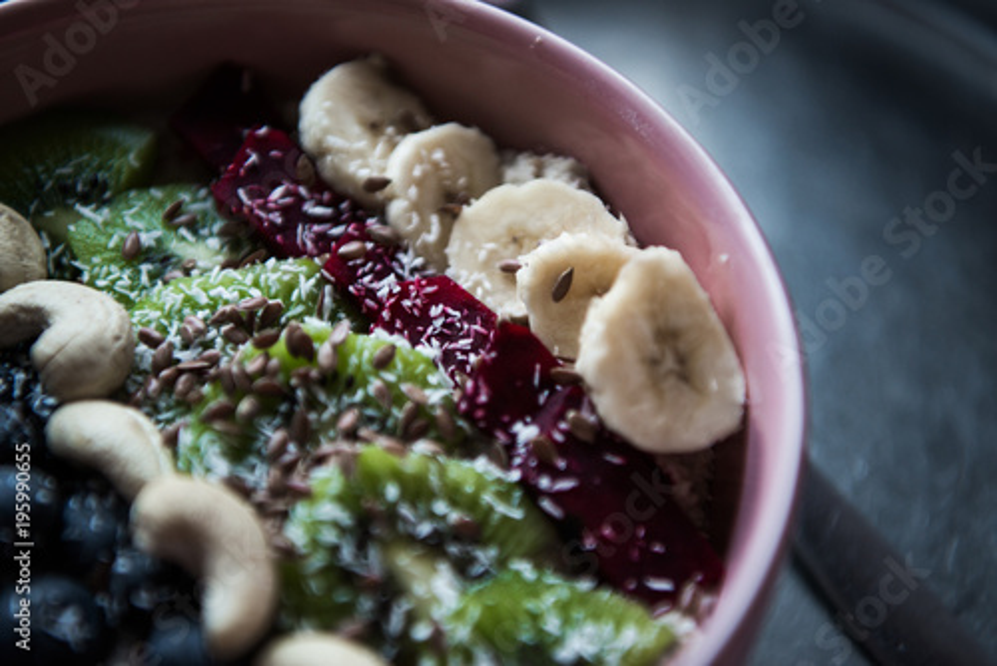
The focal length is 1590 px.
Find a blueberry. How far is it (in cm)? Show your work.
Position in the image: (92, 527)
Opposite edges: (84, 575), (102, 481)
Apparent size = √((102 − 84)² + (575 − 481)²) = 96 px
Real size ≈ 1.4 cm
Distance = focal length × real size ÷ apparent size = 1590 × 1.4 ÷ 96 = 23.2 cm
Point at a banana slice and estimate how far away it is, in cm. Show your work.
Position in the image: (661, 357)
Opposite edges: (631, 260), (690, 449)
Apparent size = √((690 − 631)² + (449 − 260)²) = 198 px
Real size ≈ 3.1 cm
Distance = focal length × real size ÷ apparent size = 1590 × 3.1 ÷ 198 = 24.9 cm
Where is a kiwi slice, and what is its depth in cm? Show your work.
Position in the image: (322, 399)
Opposite edges: (190, 425), (445, 379)
Apparent size = √((445 − 190)² + (425 − 379)²) = 259 px
Real size ≈ 4.1 cm
Distance = focal length × real size ÷ apparent size = 1590 × 4.1 ÷ 259 = 25.2 cm
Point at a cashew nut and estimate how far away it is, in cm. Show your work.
Position in the image: (212, 555)
Opposite edges: (164, 477), (262, 637)
Apparent size = √((262 − 164)² + (637 − 477)²) = 188 px
Real size ≈ 2.6 cm
Distance = focal length × real size ÷ apparent size = 1590 × 2.6 ÷ 188 = 22.0 cm
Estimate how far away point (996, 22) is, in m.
0.362
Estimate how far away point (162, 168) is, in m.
0.301
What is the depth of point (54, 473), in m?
0.247
